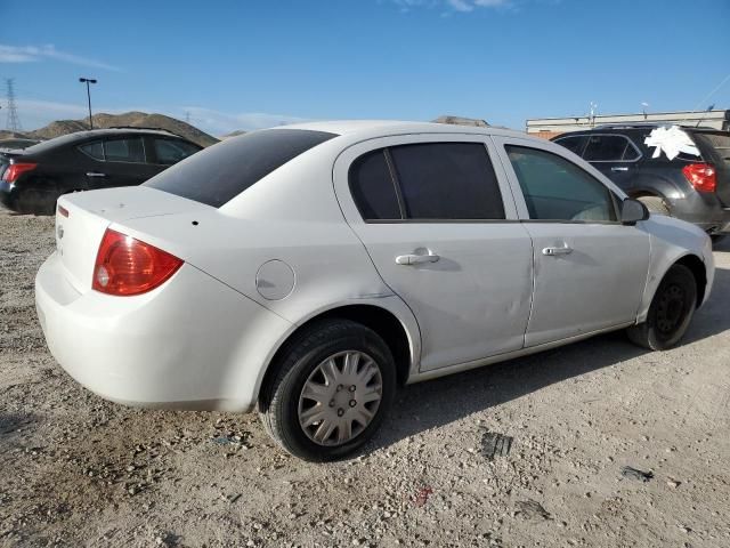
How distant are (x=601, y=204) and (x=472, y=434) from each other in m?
1.84

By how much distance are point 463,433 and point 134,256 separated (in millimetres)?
1903

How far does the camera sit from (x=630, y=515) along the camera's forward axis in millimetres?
2473

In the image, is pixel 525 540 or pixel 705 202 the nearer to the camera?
pixel 525 540

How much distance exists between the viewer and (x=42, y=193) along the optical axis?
27.2ft

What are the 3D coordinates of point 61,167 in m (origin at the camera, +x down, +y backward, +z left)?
(-1.55, -8.40, 4.41)

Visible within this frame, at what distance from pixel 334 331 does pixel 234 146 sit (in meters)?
1.35

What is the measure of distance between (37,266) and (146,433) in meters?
4.11

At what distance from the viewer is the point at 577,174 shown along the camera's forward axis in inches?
151

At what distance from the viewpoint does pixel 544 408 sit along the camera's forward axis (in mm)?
3438

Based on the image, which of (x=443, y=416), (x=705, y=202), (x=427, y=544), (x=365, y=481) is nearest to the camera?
(x=427, y=544)

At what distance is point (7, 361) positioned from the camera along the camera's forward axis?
375 centimetres

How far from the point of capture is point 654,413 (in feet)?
11.2

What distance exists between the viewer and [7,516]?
2295 millimetres

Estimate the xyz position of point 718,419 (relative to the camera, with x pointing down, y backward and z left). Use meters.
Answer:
(0.85, -3.38, -2.06)

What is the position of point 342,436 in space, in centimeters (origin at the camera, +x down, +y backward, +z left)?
(78, -278, 11)

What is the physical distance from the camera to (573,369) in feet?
13.3

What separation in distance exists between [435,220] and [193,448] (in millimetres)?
1678

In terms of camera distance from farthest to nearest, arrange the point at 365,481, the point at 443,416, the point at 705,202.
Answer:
1. the point at 705,202
2. the point at 443,416
3. the point at 365,481

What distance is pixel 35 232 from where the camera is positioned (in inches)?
344

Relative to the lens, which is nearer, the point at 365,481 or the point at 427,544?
the point at 427,544

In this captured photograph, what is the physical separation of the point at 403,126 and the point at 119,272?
5.43ft

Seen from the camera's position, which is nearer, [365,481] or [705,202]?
[365,481]
